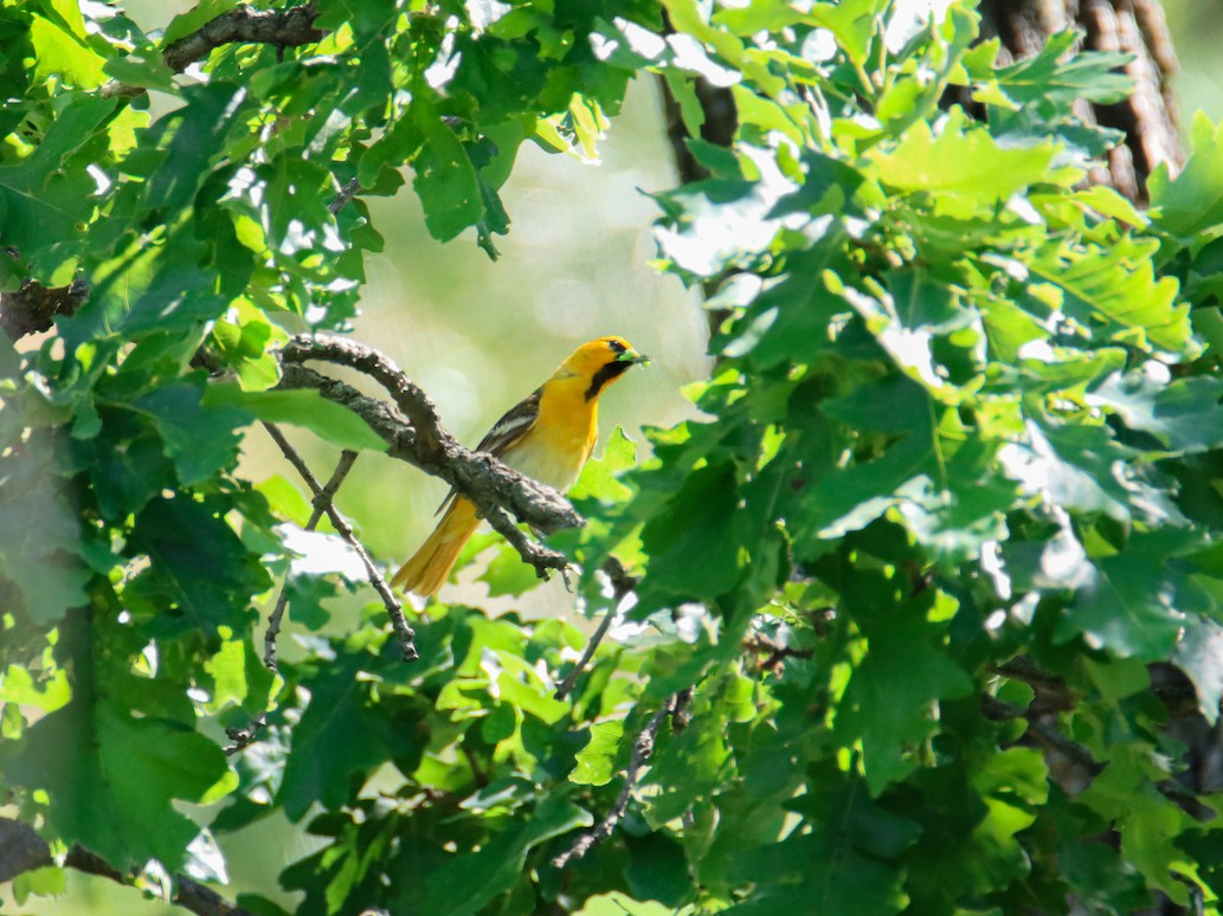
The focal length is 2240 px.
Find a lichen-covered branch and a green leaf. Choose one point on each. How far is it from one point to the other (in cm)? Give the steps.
Lichen-covered branch: at (445, 456), depth ≈ 143.2 cm
Green leaf: at (120, 776), depth ≈ 110.0 cm
Difference in the image plane ≈ 20.0 cm
Depth difference = 143.2 − 110.0 = 33.2 cm
Straight-line distance = √(difference in the image plane² + depth difference²) = √(20.0² + 33.2²) = 38.8 cm
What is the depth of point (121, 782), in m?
1.10
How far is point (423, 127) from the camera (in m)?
1.23
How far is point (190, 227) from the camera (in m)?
1.20
